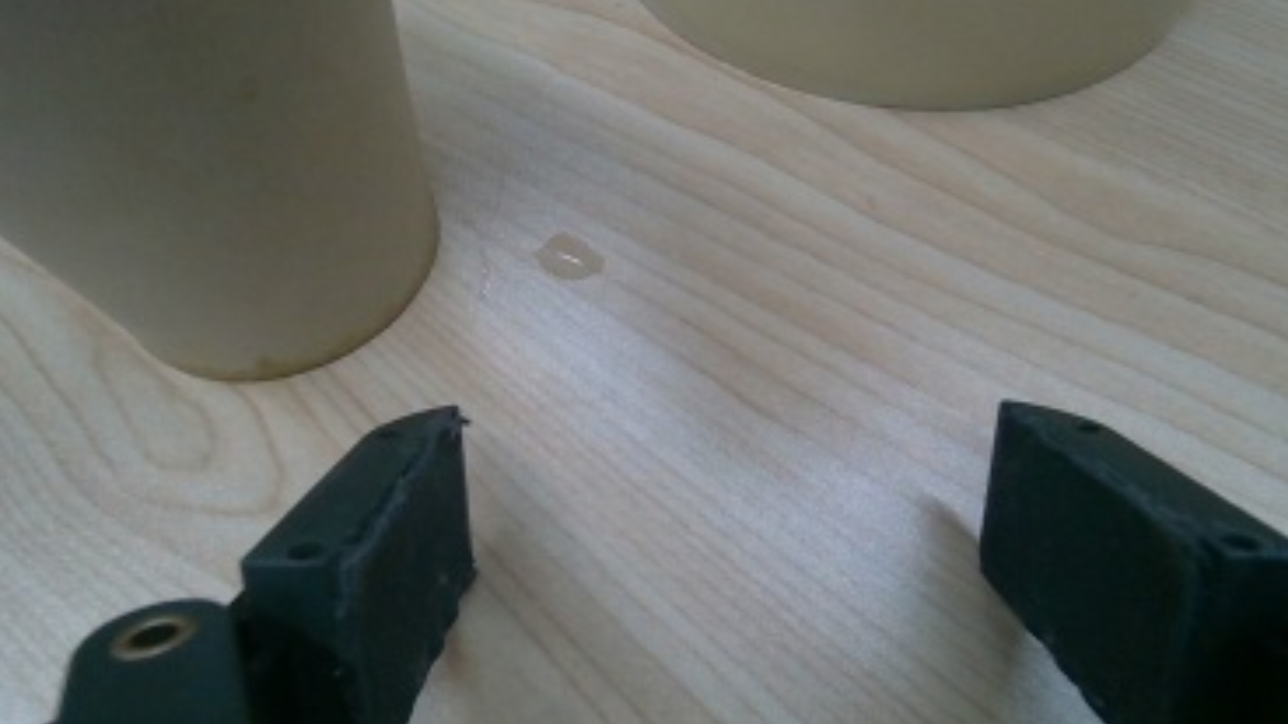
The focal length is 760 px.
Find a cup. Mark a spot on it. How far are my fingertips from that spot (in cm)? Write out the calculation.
Where the fingertips would meet: pixel (720, 442), depth ≈ 11.2 cm
Cup: pixel (936, 43), depth ≈ 13.7 cm
Ahead = object depth − fingertip depth = 13.7 − 11.2 = 2.5 cm
Right of the fingertips ≈ 4.1 cm
Down from the fingertips ≈ -7.1 cm
Distance = √(ahead² + right² + down²) = √(2.5² + 4.1² + (-7.1)²) = 8.6 cm
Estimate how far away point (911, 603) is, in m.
0.101
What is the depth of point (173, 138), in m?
0.079
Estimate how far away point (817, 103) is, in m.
0.149
